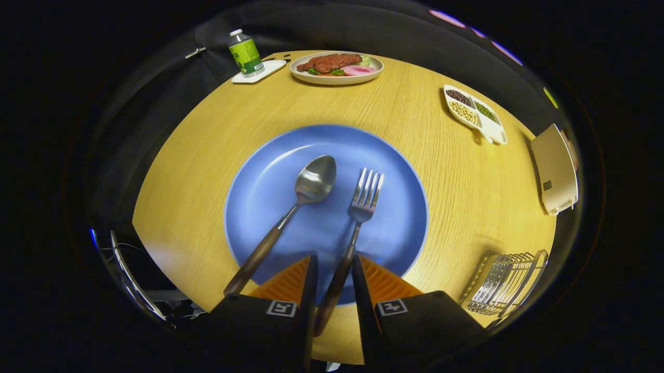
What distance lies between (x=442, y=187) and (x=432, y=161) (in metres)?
0.04

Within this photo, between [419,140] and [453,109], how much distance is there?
132 millimetres

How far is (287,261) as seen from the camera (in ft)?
0.50

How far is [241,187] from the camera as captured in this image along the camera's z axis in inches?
6.41

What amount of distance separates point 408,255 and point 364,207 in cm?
6.9

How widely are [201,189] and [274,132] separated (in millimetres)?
147

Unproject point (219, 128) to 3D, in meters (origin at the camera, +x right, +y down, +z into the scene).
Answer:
(-0.213, -0.136, 0.234)

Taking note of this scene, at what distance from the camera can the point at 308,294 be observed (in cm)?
8.6

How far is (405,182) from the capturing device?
0.550ft

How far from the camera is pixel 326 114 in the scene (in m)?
0.23

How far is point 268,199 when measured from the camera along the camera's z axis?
173 mm

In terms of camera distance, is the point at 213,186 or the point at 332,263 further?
the point at 213,186

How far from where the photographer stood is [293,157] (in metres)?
0.18

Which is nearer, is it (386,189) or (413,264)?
(413,264)

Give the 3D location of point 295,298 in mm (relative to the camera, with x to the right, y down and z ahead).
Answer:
(-23, 69, 78)

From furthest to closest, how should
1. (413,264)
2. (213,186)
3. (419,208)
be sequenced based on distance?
(213,186) → (419,208) → (413,264)

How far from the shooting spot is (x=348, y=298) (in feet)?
0.40

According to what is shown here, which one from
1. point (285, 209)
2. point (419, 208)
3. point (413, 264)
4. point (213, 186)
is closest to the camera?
point (413, 264)

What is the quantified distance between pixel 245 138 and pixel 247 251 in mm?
184

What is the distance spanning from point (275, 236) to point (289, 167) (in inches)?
3.41

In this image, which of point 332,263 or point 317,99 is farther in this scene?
point 317,99

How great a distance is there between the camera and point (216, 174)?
20.1cm

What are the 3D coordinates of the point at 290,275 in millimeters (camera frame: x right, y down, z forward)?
(-33, 68, 106)
